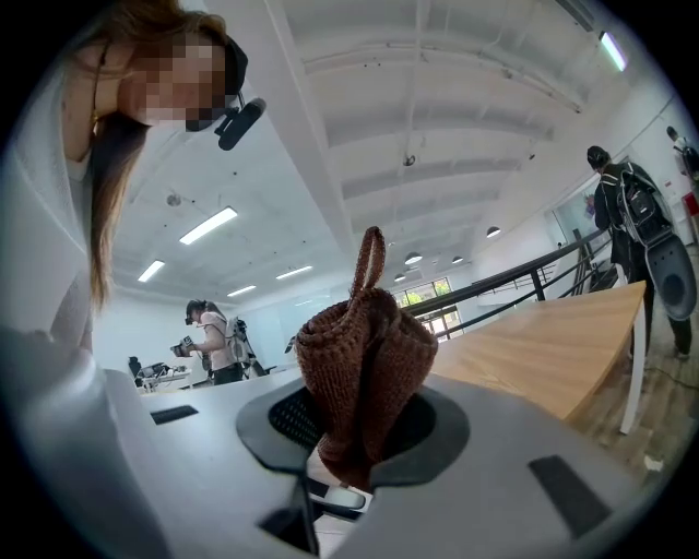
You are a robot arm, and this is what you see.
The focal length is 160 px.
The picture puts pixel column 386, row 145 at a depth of 258 cm.
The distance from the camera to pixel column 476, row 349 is 65 cm.
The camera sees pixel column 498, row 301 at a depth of 607 cm.
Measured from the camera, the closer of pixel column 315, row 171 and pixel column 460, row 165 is pixel column 315, row 171.
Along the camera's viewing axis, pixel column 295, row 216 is 397 cm out.
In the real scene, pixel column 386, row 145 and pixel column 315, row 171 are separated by 243 cm, point to point.
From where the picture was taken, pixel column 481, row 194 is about 436 cm away.
